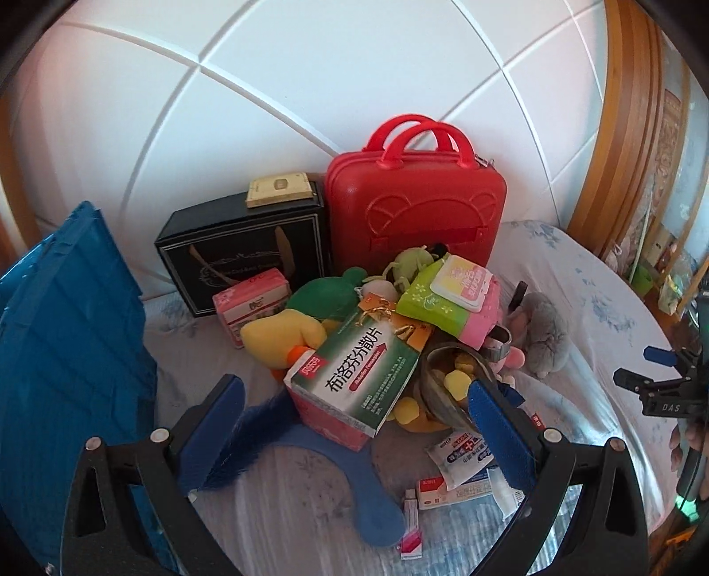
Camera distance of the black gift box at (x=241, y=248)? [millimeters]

389 mm

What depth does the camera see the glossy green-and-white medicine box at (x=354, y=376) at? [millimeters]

231 mm

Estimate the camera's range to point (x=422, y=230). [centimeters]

39.3 cm

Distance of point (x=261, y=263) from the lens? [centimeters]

41.6 cm

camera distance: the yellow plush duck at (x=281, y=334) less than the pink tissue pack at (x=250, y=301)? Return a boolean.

True

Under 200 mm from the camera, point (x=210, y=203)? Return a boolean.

False

